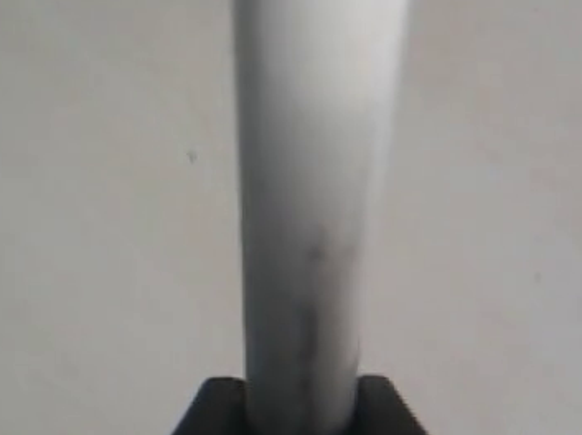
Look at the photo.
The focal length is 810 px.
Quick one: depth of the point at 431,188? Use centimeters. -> 28.3 cm
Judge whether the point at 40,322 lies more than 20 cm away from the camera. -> Yes
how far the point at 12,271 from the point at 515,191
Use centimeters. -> 19.4 cm
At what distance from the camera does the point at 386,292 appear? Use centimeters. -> 29.3 cm
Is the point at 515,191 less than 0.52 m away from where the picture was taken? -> Yes
